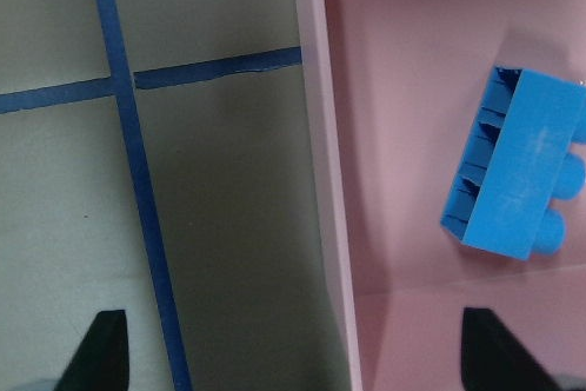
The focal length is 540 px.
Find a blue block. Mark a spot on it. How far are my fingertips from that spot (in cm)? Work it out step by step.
Where the fingertips would meet: at (297, 314), depth ≈ 16.0 cm
Blue block: at (517, 166), depth ≈ 28.6 cm
Forward = object depth - fingertip depth = 28.6 - 16.0 = 12.6 cm
Right of the fingertips ≈ 12.5 cm
Down from the fingertips ≈ -3.2 cm
Distance = √(forward² + right² + down²) = √(12.6² + 12.5² + (-3.2)²) = 18.0 cm
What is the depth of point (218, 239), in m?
0.320
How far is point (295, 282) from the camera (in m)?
0.326
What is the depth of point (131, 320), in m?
0.323
